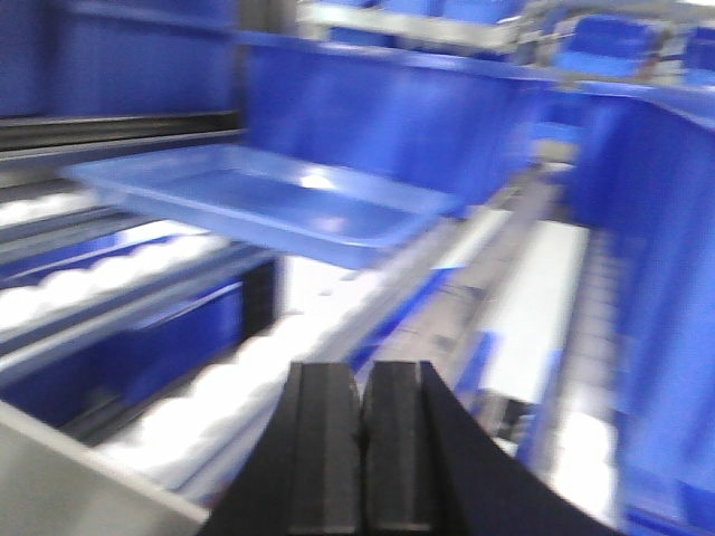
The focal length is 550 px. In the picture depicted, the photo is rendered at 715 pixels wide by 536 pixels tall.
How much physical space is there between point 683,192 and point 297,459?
0.26 m

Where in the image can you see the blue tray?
[261,198]

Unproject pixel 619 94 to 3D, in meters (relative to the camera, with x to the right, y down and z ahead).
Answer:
(0.298, -0.176, 0.630)

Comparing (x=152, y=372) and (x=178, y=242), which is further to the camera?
(x=152, y=372)

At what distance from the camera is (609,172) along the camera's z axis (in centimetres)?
67.4

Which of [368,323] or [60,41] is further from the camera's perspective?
[60,41]

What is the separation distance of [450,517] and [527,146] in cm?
83.0

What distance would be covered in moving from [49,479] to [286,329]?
16.2 cm

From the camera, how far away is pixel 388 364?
10.9 cm

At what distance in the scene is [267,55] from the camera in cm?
69.6

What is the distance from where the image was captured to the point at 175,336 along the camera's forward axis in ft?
3.33

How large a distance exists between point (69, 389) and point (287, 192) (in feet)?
1.92

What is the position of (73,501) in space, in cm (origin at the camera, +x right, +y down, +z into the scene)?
(-10.1, 9.1, 19.8)

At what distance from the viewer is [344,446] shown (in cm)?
8.4

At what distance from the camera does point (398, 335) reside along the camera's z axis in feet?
1.05

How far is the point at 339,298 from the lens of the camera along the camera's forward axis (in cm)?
40.2

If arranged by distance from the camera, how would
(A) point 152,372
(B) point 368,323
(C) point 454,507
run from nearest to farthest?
(C) point 454,507, (B) point 368,323, (A) point 152,372

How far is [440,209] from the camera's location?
55.7 cm
